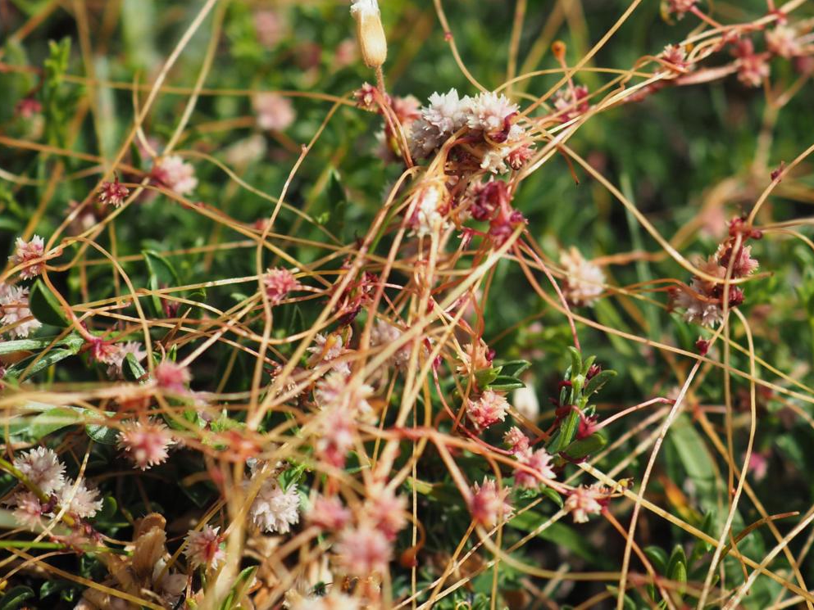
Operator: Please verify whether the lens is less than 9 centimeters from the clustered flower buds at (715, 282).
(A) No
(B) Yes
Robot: (A)
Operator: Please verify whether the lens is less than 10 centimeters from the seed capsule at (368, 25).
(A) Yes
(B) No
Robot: (B)
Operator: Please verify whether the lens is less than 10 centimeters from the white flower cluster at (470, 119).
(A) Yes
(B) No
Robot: (B)
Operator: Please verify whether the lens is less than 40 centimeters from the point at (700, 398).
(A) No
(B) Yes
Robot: (B)
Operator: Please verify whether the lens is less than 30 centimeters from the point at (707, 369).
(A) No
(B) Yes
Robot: (B)
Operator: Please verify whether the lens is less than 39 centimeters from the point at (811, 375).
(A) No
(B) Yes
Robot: (B)
